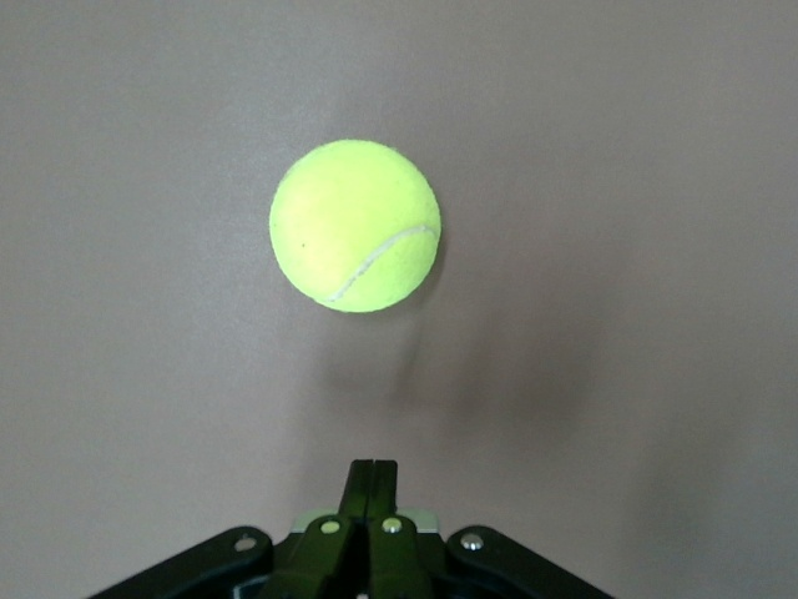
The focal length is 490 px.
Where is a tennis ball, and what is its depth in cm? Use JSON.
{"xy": [355, 215], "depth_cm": 16.2}
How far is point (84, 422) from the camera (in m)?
0.221
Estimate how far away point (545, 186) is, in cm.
22.3
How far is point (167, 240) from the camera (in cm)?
21.6
